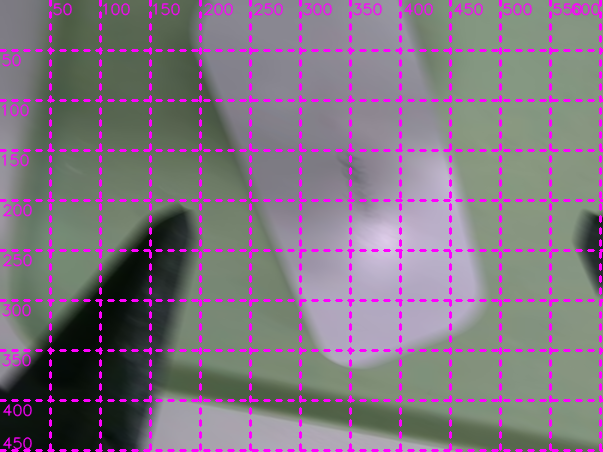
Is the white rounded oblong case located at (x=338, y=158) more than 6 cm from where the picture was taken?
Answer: Yes.
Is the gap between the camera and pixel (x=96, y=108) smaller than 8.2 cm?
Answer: No.
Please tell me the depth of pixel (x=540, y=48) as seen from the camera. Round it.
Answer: 18 cm.
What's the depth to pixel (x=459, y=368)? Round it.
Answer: 22 cm.
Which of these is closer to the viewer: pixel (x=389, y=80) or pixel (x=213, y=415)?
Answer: Pixel (x=389, y=80).
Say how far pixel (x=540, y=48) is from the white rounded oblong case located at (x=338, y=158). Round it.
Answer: 9 cm.
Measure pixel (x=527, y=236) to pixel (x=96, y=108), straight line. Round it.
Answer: 17 cm.
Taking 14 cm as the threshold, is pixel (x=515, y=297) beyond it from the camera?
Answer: Yes.
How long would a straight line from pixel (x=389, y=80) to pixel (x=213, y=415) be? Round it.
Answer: 15 cm.
